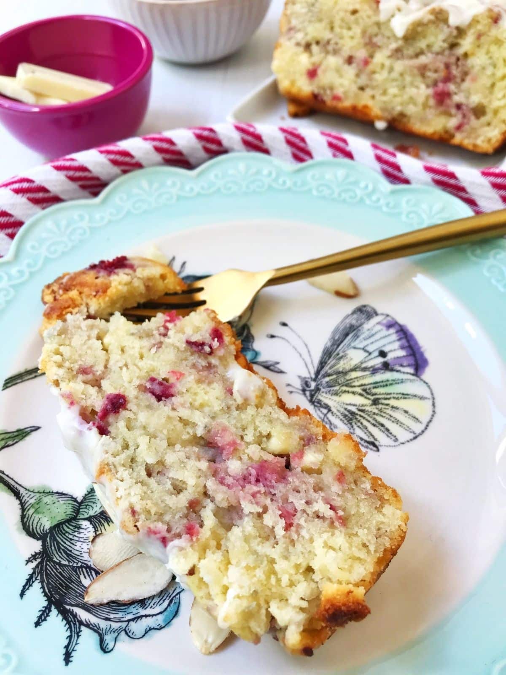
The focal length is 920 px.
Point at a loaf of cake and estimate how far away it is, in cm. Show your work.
Pixel: (223, 475)
Edges: (59, 321), (366, 610)
Apparent size = sqrt((366 - 59)**2 + (610 - 321)**2) = 422 px
Real size ~ 10.6 cm
Depth = focal length * real size / apparent size = 920 * 10.6 / 422 = 23.1 cm
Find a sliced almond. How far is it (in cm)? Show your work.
Pixel: (129, 581)
Edges: (84, 595), (168, 570)
Apparent size = sqrt((168 - 84)**2 + (595 - 570)**2) = 88 px
Real size ~ 2.2 cm
Depth = focal length * real size / apparent size = 920 * 2.2 / 88 = 23.0 cm
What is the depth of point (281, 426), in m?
0.238
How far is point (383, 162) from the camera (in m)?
0.322
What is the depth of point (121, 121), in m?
0.330
